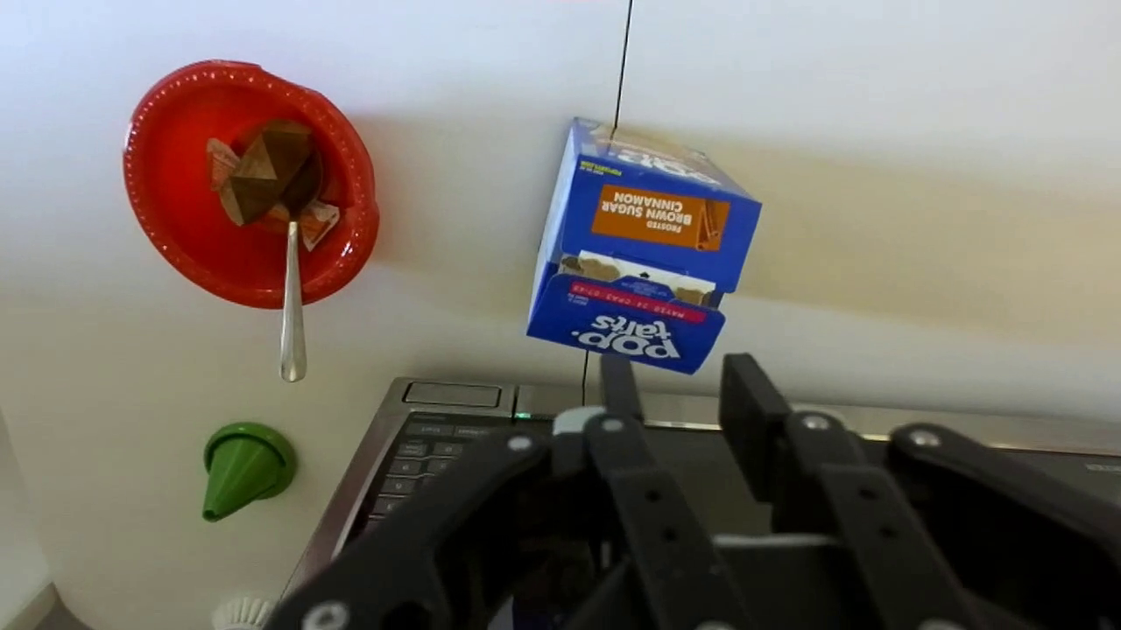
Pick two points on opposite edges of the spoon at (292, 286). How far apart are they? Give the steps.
Physical size ≈ 14.2 cm
Opposite edges: (285, 379), (303, 161)
Size in pixels = √((303 - 285)² + (379 - 161)²) = 219 px
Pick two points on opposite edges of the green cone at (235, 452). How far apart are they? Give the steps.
Physical size ≈ 6.4 cm
Opposite edges: (224, 426), (256, 501)
Size in pixels = √((256 - 224)² + (501 - 426)²) = 82 px
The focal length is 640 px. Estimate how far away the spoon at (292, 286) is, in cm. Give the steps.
Distance = focal length × physical size / size in pixels = 640 × 14.2 / 219 = 41.5 cm
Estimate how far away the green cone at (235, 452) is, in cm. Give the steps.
Distance = focal length × physical size / size in pixels = 640 × 6.4 / 82 = 50.0 cm
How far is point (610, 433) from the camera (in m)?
0.124
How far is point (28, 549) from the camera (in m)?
0.569
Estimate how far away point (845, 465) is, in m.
0.109
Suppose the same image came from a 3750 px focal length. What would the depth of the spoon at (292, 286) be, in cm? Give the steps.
Distance = focal length × physical size / size in pixels = 3750 × 14.2 / 219 = 243.2 cm
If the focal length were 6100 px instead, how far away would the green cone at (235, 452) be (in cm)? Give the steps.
Distance = focal length × physical size / size in pixels = 6100 × 6.4 / 82 = 476.1 cm
